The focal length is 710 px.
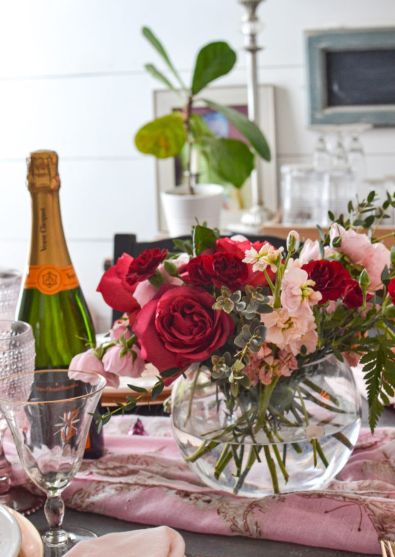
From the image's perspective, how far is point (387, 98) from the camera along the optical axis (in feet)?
8.30

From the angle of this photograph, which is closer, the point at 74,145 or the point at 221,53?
the point at 221,53

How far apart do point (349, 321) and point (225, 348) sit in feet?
0.36

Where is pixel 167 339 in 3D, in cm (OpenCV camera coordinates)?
(-2, 5, 55)

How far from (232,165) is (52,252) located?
4.20 feet

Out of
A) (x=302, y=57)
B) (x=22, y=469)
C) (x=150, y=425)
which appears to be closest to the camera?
(x=22, y=469)

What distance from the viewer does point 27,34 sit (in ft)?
9.40

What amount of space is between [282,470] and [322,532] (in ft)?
0.20

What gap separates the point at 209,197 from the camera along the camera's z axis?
176cm

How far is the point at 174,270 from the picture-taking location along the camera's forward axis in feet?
1.92

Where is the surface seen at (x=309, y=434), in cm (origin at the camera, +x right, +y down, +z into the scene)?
(10, 14, 62)

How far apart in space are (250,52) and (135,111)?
62cm

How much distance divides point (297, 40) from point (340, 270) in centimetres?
224

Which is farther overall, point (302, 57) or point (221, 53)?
point (302, 57)

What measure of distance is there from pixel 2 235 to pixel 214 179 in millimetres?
1070

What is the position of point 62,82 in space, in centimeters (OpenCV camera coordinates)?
(-54, -79, 287)

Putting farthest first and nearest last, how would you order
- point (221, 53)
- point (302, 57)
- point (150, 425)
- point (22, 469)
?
point (302, 57), point (221, 53), point (150, 425), point (22, 469)

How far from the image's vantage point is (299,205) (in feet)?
7.06

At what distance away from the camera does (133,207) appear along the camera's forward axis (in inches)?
113

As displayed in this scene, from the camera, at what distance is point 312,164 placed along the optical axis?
241cm

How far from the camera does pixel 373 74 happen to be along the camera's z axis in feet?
8.26

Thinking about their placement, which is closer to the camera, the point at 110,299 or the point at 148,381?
the point at 110,299

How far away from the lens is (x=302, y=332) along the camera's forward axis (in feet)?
1.79
